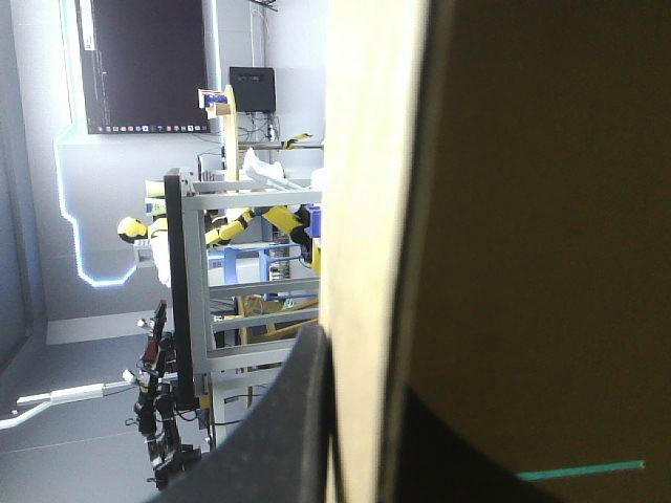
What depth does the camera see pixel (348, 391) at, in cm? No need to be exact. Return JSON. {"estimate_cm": 9}
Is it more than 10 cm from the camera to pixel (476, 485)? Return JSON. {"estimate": false}
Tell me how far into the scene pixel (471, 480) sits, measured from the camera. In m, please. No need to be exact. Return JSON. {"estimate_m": 0.06}
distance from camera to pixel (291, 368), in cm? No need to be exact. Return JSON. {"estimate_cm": 9}
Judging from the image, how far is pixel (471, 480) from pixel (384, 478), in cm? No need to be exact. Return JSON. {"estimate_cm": 1}
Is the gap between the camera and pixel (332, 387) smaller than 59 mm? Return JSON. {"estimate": false}
